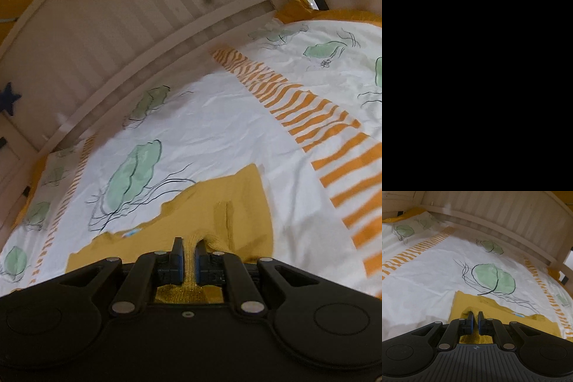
Please identify which of the garment at x=231, y=200 and the point at x=227, y=12 is nearest the camera. garment at x=231, y=200
Say which is more distant from the camera: the point at x=59, y=132 or the point at x=154, y=153. point at x=59, y=132
The point at x=130, y=94 is further than the point at x=363, y=223 by how much (mm)? Number only. 978
